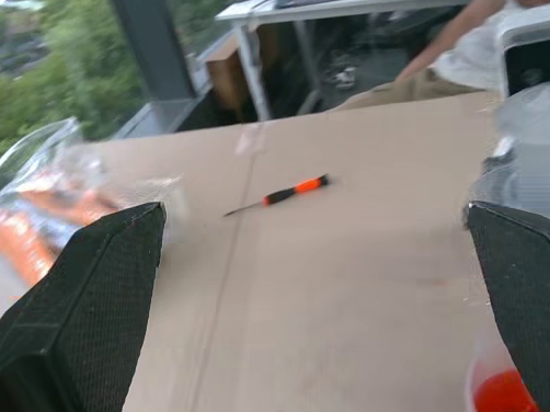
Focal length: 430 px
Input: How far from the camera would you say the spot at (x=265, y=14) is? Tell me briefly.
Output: 141.0 centimeters.
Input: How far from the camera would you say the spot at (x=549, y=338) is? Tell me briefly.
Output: 7.3 centimeters.
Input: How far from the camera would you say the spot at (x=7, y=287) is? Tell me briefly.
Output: 47.4 centimeters.
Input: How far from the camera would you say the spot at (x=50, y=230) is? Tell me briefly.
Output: 44.4 centimeters.
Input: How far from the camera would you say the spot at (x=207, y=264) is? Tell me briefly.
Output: 46.8 centimeters.
